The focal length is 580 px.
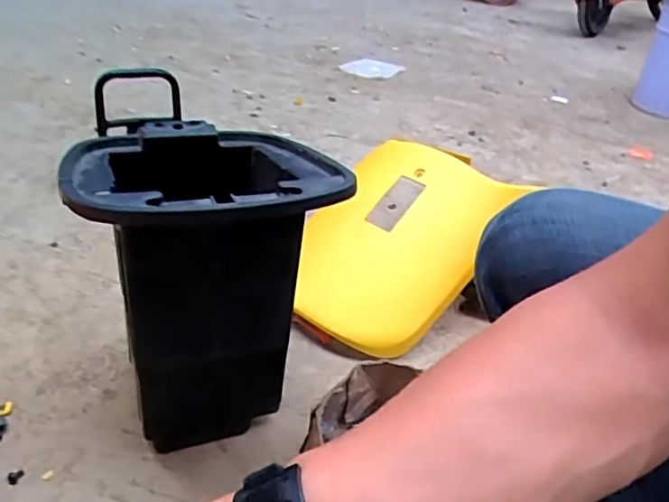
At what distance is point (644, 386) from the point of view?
254 millimetres

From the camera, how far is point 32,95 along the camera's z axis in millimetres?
1572

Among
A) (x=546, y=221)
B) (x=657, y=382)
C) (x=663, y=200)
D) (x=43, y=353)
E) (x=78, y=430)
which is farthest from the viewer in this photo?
(x=663, y=200)

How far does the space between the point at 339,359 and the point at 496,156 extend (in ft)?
3.078

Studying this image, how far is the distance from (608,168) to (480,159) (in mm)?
374

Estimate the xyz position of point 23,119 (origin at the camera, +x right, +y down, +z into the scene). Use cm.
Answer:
(-77.2, -32.7, 144.8)

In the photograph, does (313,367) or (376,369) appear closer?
(376,369)

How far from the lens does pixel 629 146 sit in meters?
1.747

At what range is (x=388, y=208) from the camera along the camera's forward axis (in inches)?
49.33

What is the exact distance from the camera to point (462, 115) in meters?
1.830

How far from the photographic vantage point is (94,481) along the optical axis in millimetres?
635

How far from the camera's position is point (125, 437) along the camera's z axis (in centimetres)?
68.7

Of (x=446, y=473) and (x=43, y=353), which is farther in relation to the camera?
(x=43, y=353)

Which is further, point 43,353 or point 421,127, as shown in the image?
point 421,127

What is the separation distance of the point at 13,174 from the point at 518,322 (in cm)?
117.5

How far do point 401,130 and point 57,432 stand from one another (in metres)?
1.290

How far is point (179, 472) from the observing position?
65.7cm

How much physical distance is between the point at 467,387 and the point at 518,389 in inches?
0.91

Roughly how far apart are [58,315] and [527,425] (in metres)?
0.774

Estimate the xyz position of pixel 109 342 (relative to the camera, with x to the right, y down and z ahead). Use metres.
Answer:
(-0.314, 0.128, 0.814)

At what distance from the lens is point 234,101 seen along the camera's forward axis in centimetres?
171.0

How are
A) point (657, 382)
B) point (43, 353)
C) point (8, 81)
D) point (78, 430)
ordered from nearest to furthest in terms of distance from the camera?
point (657, 382), point (78, 430), point (43, 353), point (8, 81)

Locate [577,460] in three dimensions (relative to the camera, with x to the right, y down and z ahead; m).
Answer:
(0.108, 0.093, 0.259)
